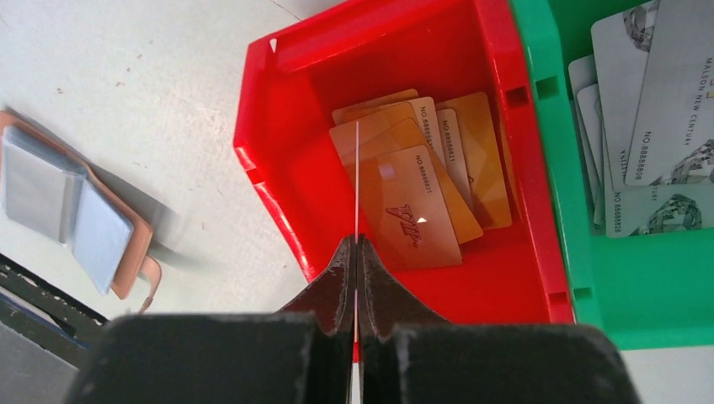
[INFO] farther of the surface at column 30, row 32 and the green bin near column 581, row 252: the surface at column 30, row 32
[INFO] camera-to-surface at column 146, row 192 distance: 29.7 cm
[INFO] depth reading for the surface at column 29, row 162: 28.9 cm
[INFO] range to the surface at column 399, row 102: 20.3 cm
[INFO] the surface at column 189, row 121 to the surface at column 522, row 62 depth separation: 13.7 cm
